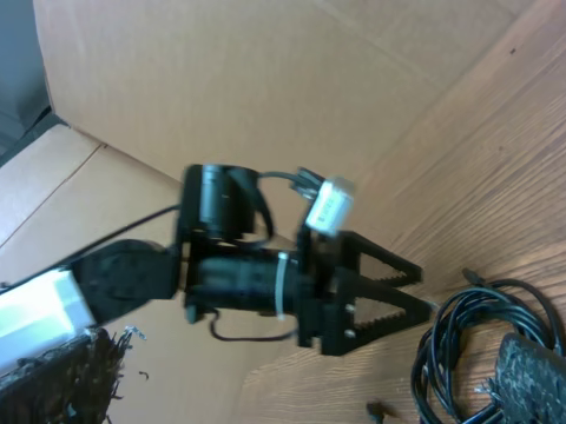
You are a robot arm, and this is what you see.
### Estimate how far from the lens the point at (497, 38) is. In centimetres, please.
Somewhere near 52cm.

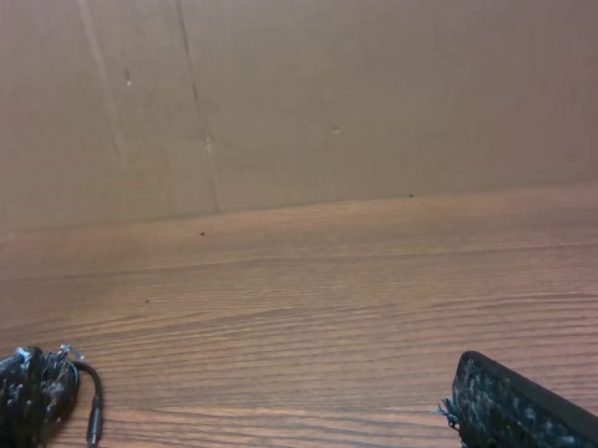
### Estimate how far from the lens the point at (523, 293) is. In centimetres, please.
Somewhere near 40cm.

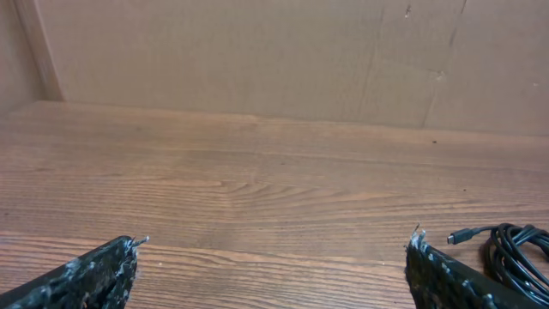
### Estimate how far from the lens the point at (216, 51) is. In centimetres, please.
Somewhere near 56cm.

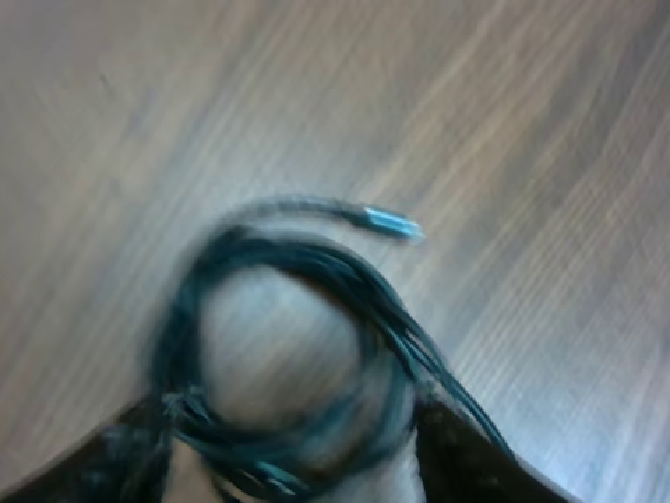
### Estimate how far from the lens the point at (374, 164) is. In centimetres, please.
Somewhere near 24cm.

